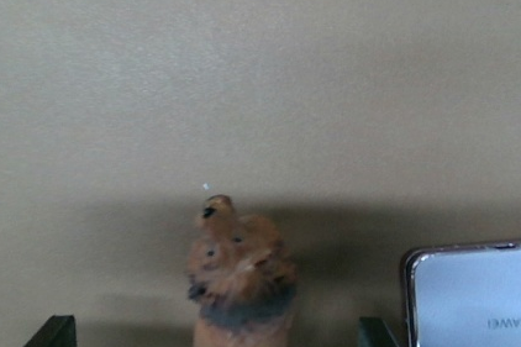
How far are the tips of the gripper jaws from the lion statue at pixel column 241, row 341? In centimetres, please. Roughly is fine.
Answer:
2 cm.
